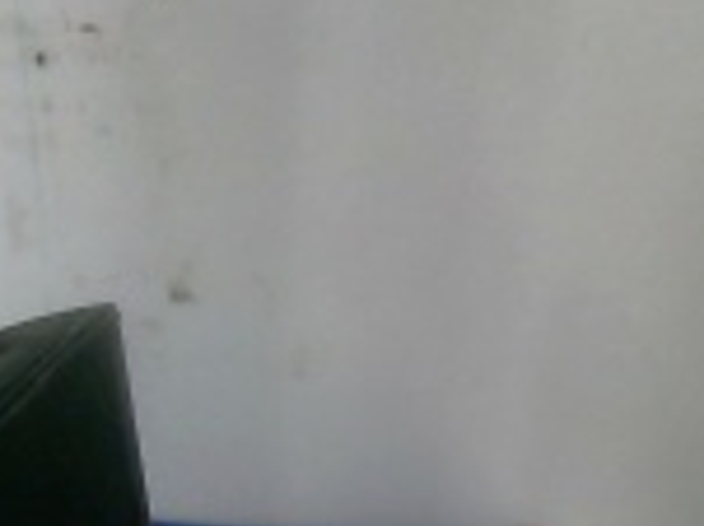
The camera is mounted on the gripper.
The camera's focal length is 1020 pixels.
How far away does the spot at x=142, y=2 sit from the point where this was shot? In centimeters, please.
29.3 cm
Checking: how far is the spot at x=627, y=72 from my camera right now? In centimeters, please.
27.6 cm
Estimate the camera's range to the spot at x=599, y=244. In centimeters, please.
29.2 cm
Distance of the spot at x=333, y=430 from the lens? In centimeters, please.
32.4 cm
